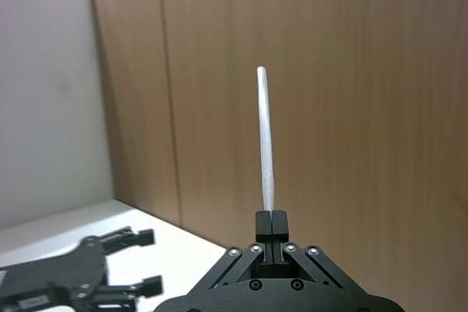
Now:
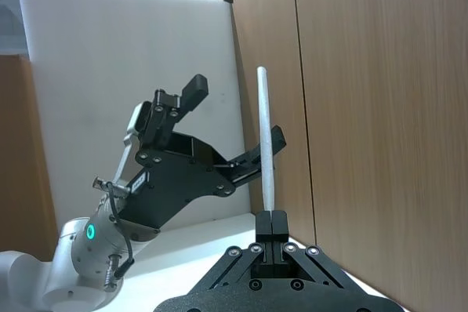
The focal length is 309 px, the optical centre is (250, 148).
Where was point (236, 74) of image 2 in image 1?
[96, 52]
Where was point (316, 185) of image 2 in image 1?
[181, 165]
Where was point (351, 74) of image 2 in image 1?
[211, 63]
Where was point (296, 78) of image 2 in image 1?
[161, 62]
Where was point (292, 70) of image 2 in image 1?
[157, 55]
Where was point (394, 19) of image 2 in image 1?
[246, 19]
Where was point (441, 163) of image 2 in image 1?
[279, 141]
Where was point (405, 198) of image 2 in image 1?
[254, 171]
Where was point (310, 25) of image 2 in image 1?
[175, 13]
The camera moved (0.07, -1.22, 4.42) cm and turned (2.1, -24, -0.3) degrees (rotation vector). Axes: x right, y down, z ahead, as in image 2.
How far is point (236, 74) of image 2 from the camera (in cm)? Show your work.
In image 1: (96, 52)
Lens distortion: small
Corrected for the turn = (96, 52) rotated by (-2.1, 24, 0.3) degrees = (238, 73)
Parallax in x = 238 − 236 = 2 px, too small to triangulate
Depth ≈ 95.5 cm
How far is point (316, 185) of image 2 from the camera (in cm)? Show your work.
In image 1: (181, 165)
Lens distortion: small
Corrected for the turn = (181, 165) rotated by (-2.1, 24, 0.3) degrees = (312, 176)
Parallax in y = 176 − 185 = -9 px, too small to triangulate
Depth ≈ 64.7 cm
